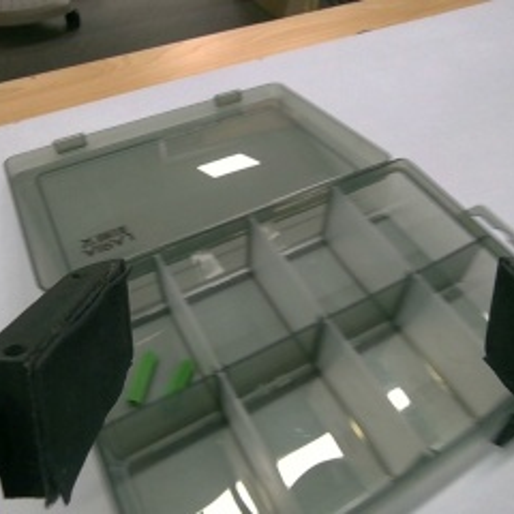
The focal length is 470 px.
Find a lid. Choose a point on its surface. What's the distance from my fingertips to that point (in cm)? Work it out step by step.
Where the fingertips would meet: at (301, 288), depth ≈ 11.4 cm
Lid: at (133, 185), depth ≈ 28.4 cm
Forward = object depth − fingertip depth = 28.4 − 11.4 = 17.0 cm
Right of the fingertips ≈ -8.8 cm
Down from the fingertips ≈ -5.2 cm
Total distance = √(forward² + right² + down²) = √(17.0² + (-8.8)² + (-5.2)²) = 19.8 cm
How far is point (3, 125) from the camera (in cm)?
35.3
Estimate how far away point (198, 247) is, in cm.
22.4
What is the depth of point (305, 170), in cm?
29.8
